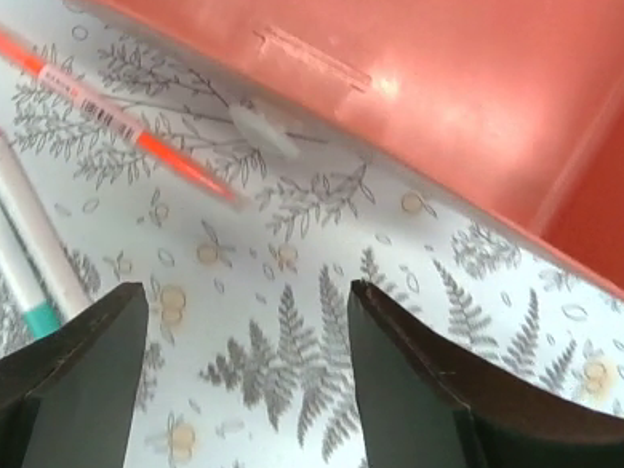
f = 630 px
Which one is farther, camera-wise: pixel 263,150 or pixel 71,464? Pixel 263,150.
Not the pixel distance, the real one: how far is pixel 71,464 from pixel 263,150? Give it in m. Roughly is fine. 0.19m.
Taking pixel 469,366 as the reference, how far behind it is pixel 551,53 in depth? Give it in m. Roughly is fine. 0.10m.
